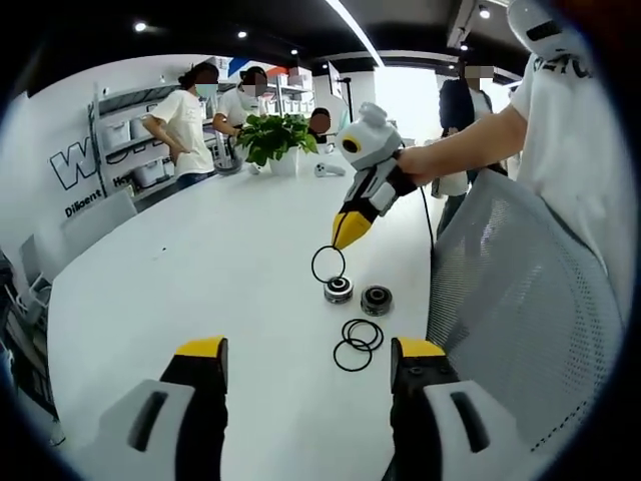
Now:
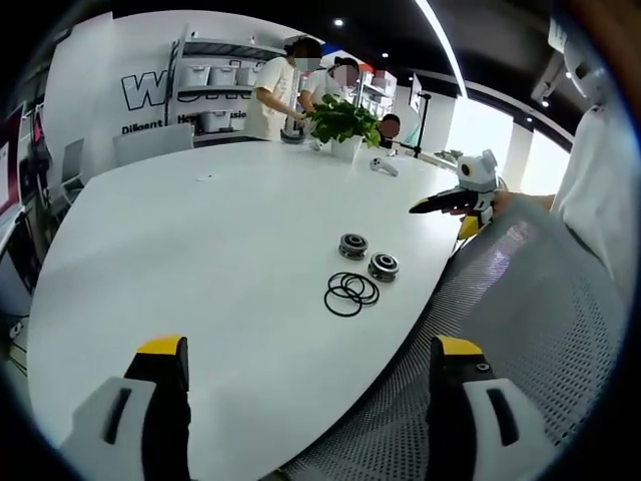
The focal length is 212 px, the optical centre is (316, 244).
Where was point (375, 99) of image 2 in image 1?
[295, 98]
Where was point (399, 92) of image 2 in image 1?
[317, 83]
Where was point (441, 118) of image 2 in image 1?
[365, 95]
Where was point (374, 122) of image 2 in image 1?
[305, 128]
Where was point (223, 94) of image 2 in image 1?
[150, 143]
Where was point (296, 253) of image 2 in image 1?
[287, 319]
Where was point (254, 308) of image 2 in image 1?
[277, 397]
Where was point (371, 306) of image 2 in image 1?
[379, 349]
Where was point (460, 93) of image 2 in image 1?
[376, 64]
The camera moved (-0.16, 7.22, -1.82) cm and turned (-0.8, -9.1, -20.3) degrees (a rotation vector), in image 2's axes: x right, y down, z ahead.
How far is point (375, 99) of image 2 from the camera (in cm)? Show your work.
Same point in image 1: (295, 98)
Lens distortion: too large to triangulate
Estimated depth ≈ 372.7 cm
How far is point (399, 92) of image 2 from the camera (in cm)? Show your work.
Same point in image 1: (317, 83)
Lens distortion: too large to triangulate
Estimated depth ≈ 433.6 cm
